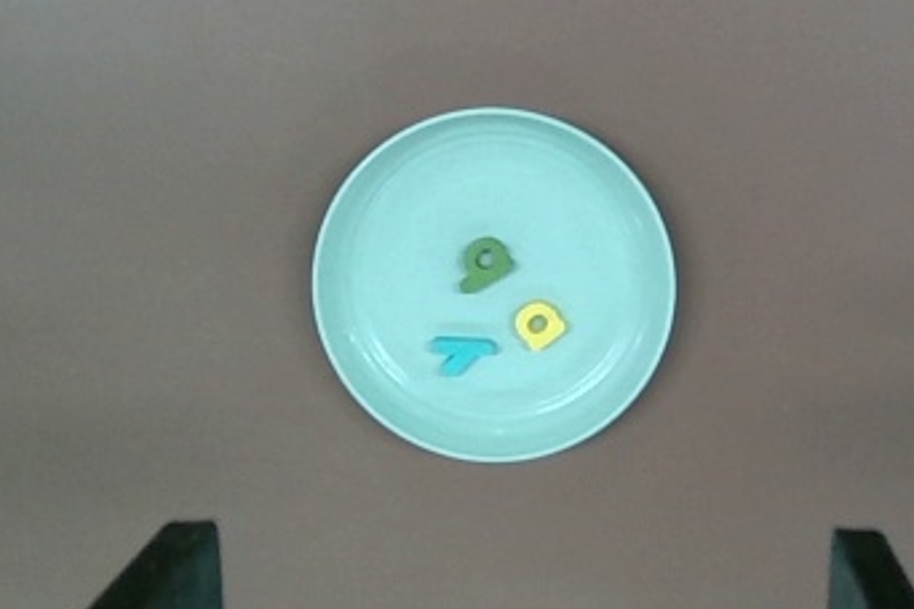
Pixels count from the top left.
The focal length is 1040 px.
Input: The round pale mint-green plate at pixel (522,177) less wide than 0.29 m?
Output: yes
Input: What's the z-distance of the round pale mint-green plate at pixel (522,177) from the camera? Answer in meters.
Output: 0.577
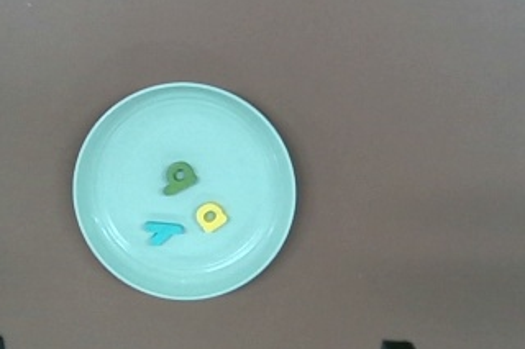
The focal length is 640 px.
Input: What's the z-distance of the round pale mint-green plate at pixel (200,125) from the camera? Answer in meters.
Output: 0.575
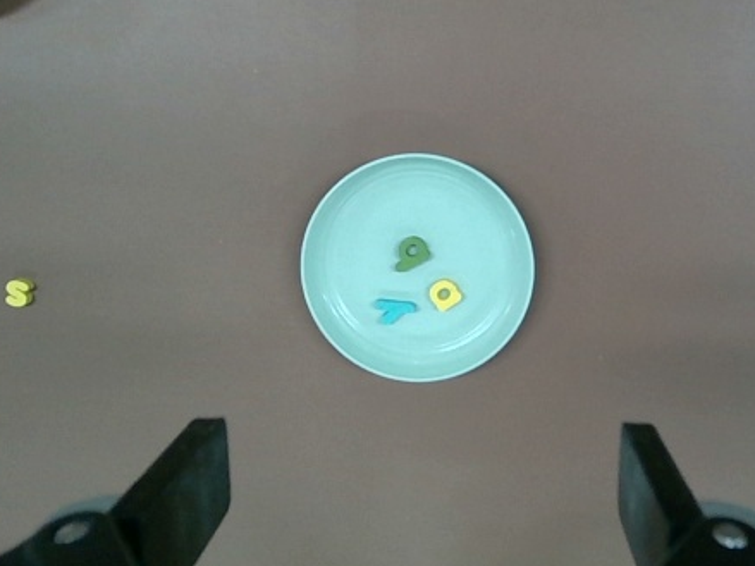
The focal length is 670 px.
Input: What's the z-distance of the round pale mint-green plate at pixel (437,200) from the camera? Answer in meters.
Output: 0.575
